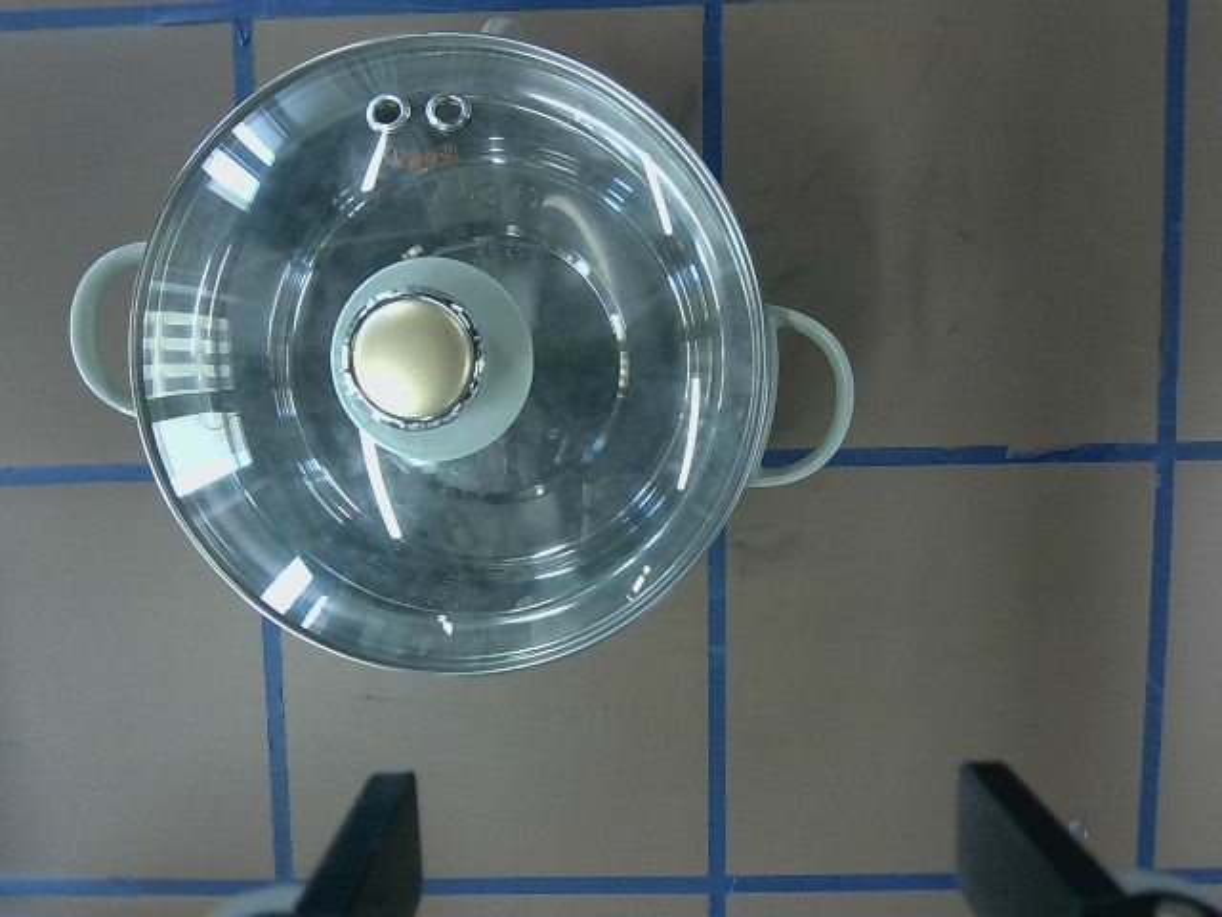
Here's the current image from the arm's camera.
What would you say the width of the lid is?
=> 23.9 cm
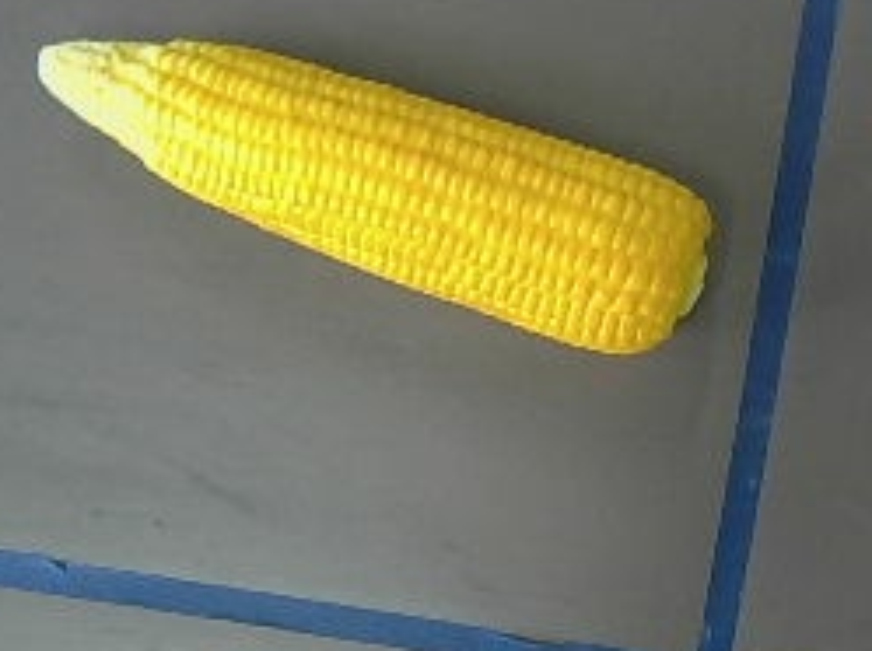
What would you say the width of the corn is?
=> 4.6 cm
